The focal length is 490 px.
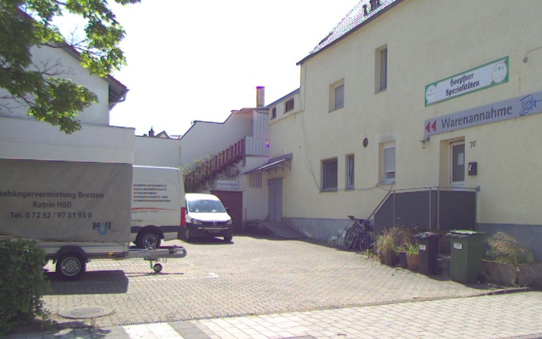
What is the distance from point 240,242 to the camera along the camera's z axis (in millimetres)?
17939

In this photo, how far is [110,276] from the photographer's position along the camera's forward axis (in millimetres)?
10362

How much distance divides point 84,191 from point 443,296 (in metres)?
7.21

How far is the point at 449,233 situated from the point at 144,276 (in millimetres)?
6655

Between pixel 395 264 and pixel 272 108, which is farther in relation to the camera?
pixel 272 108

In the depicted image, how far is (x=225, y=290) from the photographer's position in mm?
9003

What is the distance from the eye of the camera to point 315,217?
20446mm

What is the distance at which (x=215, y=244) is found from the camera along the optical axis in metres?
17.2

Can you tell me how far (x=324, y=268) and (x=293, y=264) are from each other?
2.99ft

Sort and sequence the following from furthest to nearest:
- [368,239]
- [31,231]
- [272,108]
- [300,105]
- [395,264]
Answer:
[272,108]
[300,105]
[368,239]
[395,264]
[31,231]

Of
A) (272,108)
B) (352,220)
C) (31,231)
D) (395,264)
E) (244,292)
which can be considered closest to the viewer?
(244,292)

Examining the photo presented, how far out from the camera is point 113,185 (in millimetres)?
10300

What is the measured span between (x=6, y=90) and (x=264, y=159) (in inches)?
735

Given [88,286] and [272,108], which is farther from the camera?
[272,108]

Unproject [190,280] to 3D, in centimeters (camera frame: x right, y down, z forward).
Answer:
(-164, 217, 994)

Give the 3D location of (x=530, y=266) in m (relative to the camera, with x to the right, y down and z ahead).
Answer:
(5.28, 1.90, 9.91)

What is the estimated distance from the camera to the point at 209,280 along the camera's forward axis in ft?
32.6

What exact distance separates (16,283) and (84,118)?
54.2ft

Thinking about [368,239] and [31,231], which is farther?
[368,239]

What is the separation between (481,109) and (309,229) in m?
10.0

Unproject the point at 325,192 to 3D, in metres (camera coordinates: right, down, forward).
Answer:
(2.19, 0.88, 19.77)

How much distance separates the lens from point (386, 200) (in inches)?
534

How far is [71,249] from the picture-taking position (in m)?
9.90
